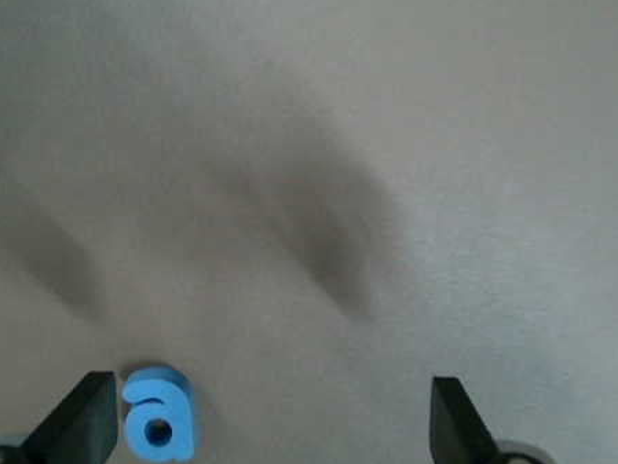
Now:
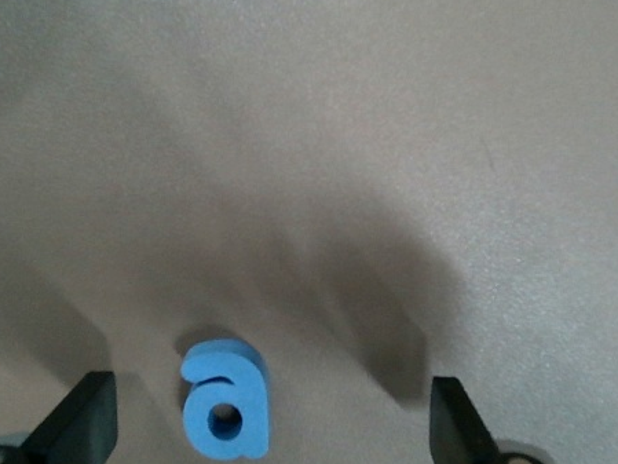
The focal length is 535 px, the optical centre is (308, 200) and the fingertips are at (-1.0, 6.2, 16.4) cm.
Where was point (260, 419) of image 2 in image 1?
[186, 430]
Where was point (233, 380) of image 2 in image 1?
[163, 401]
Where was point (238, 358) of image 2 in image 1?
[167, 383]
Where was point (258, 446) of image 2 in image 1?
[185, 451]
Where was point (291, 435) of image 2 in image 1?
[213, 441]
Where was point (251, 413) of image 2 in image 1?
[179, 425]
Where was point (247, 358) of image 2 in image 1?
[174, 383]
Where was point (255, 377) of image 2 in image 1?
[181, 398]
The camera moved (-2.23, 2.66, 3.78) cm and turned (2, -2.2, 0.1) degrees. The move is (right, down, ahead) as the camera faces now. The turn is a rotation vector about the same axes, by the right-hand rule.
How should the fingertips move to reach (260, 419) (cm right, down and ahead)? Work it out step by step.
In image 1: (186, 430)
Lens distortion: small
Corrected for the turn = (186, 430) rotated by (-2, 2.2, -0.1) degrees = (206, 451)
Parallax in x = 206 - 260 = -54 px
Pixels from centre = 206 - 308 = -102 px
Depth = (focal length * move right - pixels from centre * move ahead) / parallax = (535 * (-2.23) - (-102) * 3.78) / (-54) = (-1193.05 - (-385.56)) / (-54) = -807.49 / (-54) = 15.0 cm
Right of the camera = (x - centre x) * depth / focal length = (260 - 308) * 15.0 / 535 = -1.3 cm
Down from the camera = (y - centre y) * depth / focal length = (419 - 200) * 15.0 / 535 = 6.1 cm
From the fingertips = (right, down, depth) - fingertips = (-1.3, 6.1, 15.0) - (-1.0, 6.2, 16.4) = (-0.3, -0.1, -1.4) cm
Between the fingers? yes
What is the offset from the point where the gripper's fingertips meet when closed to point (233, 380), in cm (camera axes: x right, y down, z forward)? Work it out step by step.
In image 1: (163, 401)
Lens distortion: small
Corrected for the turn = (163, 401) rotated by (-2, 2.2, -0.1) degrees = (183, 421)
Parallax in x = 183 - 233 = -50 px
Pixels from centre = 183 - 308 = -125 px
Depth = (focal length * move right - pixels from centre * move ahead) / parallax = (535 * (-2.23) - (-125) * 3.78) / (-50) = (-1193.05 - (-472.5)) / (-50) = -720.55 / (-50) = 14.4 cm
Right of the camera = (x - centre x) * depth / focal length = (233 - 308) * 14.4 / 535 = -2.0 cm
Down from the camera = (y - centre y) * depth / focal length = (380 - 200) * 14.4 / 535 = 4.8 cm
From the fingertips = (right, down, depth) - fingertips = (-2.0, 4.8, 14.4) - (-1.0, 6.2, 16.4) = (-1.0, -1.4, -2.0) cm
Between the fingers? maybe
